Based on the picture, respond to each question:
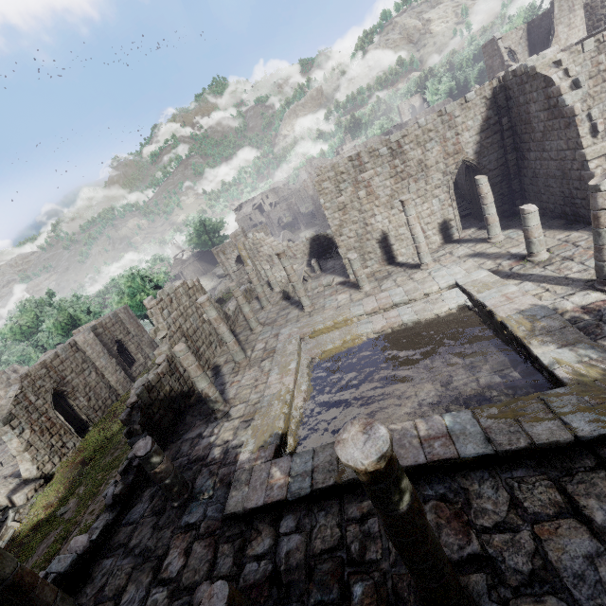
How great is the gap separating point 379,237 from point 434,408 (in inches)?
489

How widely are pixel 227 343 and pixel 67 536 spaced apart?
10.4 meters

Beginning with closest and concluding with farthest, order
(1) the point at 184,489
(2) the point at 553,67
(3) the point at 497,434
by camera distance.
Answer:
(3) the point at 497,434 → (1) the point at 184,489 → (2) the point at 553,67

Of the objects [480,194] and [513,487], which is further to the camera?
[480,194]

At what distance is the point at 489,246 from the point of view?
49.7 feet

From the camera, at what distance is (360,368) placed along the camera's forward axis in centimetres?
1149

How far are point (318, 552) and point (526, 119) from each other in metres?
18.8

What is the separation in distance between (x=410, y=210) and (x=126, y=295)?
31.4 meters

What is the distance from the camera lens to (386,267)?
19.0 metres

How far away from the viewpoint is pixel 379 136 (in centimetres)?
5856

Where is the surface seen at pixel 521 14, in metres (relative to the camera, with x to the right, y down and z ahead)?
(40.65, -53.70, 56.44)

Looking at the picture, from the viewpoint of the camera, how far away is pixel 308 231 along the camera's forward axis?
63812 millimetres

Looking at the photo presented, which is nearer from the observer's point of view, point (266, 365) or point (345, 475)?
point (345, 475)

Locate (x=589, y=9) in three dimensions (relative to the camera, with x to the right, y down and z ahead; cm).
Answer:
(2080, -2128, 2200)

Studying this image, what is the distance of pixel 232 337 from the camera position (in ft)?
49.3

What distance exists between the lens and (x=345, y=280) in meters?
20.0

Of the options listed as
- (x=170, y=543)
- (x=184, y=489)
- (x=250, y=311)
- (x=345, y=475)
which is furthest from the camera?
(x=250, y=311)

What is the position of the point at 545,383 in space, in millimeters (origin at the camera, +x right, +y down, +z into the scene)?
(6090, 2030, 7598)

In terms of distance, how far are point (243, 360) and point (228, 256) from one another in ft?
89.3

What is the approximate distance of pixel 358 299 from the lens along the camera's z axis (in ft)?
53.6

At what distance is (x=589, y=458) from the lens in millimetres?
5570

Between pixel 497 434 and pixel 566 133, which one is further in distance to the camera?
pixel 566 133

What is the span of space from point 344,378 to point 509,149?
49.3 feet
